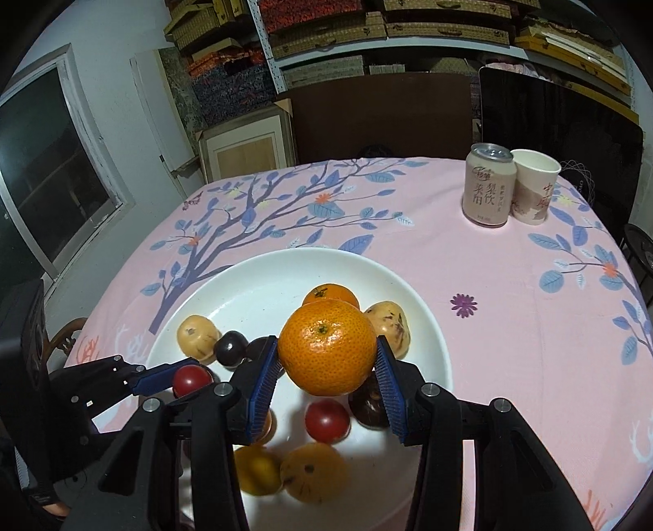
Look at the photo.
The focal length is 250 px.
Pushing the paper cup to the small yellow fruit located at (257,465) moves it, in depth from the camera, closer
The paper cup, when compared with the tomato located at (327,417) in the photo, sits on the right.
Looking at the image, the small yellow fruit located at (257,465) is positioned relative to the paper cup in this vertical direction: down.
